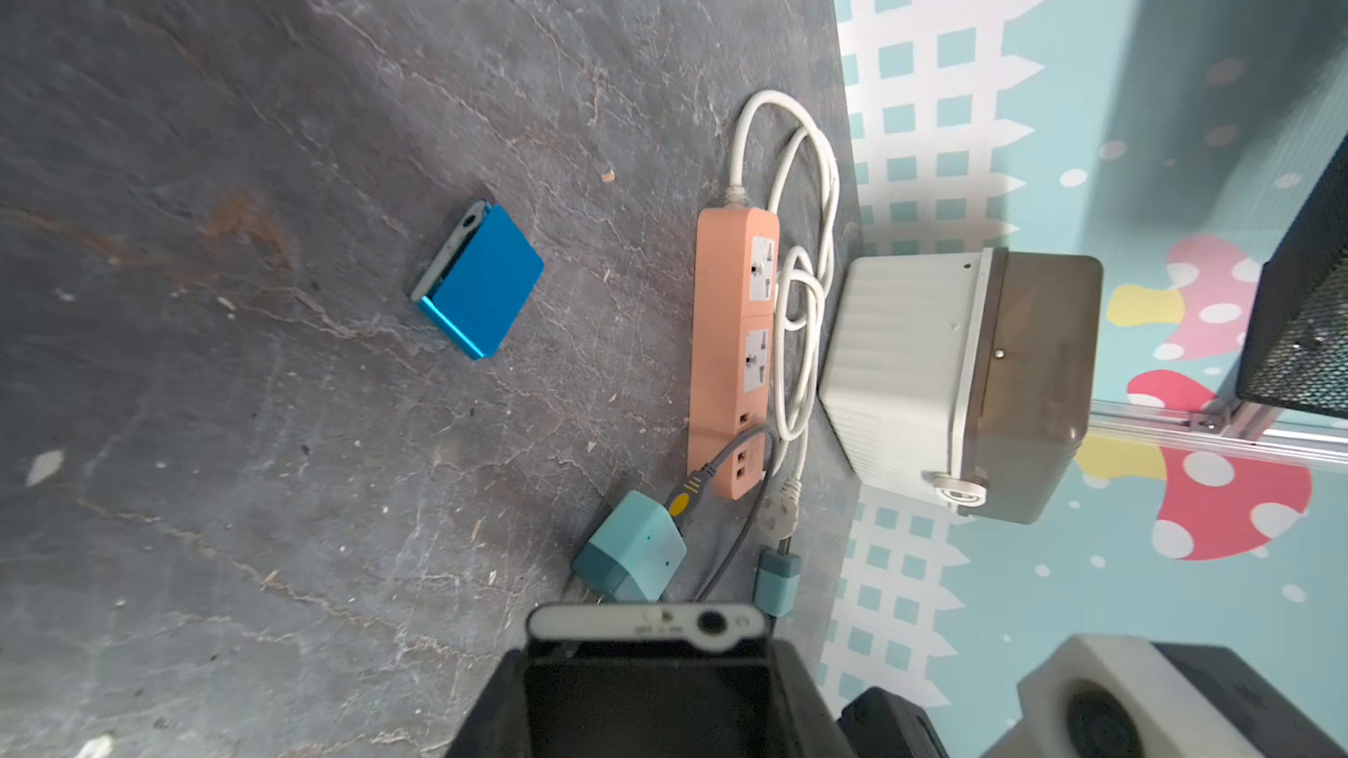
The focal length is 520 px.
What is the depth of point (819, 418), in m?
0.56
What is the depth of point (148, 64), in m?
0.10
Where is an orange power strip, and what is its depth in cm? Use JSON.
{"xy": [734, 231], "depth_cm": 28.0}
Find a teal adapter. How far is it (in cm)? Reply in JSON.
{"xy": [630, 558], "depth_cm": 22.8}
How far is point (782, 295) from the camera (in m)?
0.37
